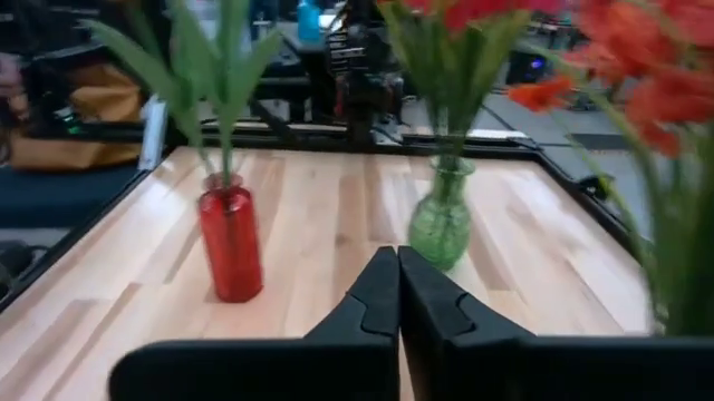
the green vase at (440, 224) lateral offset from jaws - right: 0.074 metres
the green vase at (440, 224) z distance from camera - 0.402 metres
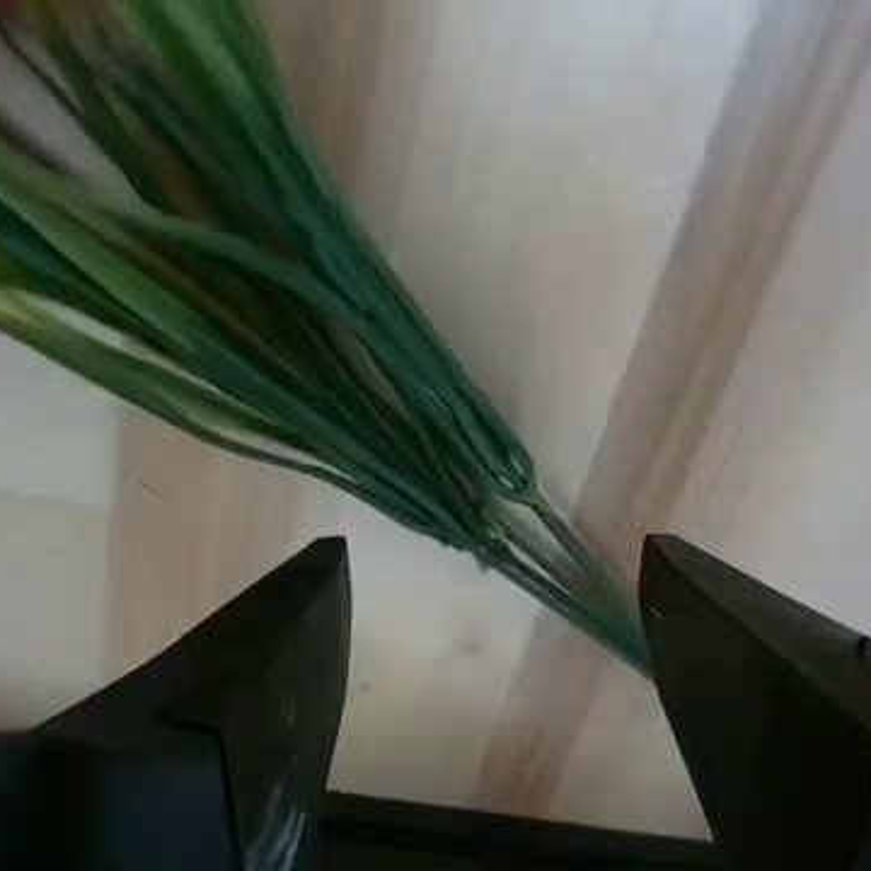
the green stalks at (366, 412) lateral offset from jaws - left: 0.021 metres
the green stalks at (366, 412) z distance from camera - 0.140 metres
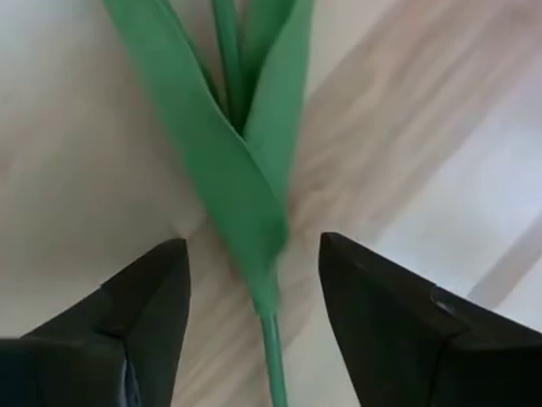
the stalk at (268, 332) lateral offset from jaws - right: 0.006 metres
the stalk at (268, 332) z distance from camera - 0.122 metres
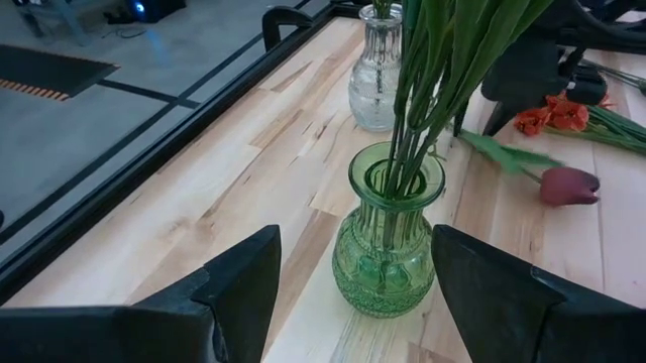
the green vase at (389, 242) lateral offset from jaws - right: 0.027 metres
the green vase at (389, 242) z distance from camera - 0.194 metres
